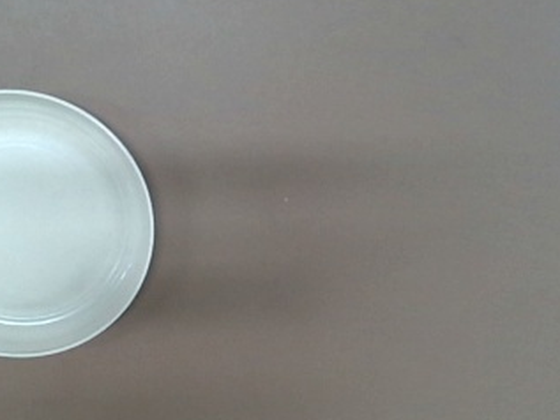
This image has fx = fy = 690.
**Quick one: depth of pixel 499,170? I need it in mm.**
That's 551 mm.

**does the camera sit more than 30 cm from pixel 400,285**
Yes.

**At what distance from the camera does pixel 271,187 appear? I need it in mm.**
It's about 521 mm away.

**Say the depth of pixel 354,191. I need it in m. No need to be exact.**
Roughly 0.53 m.

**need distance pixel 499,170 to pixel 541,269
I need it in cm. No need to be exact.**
It's about 9 cm.

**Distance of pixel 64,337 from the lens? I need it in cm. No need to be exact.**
50 cm from the camera.

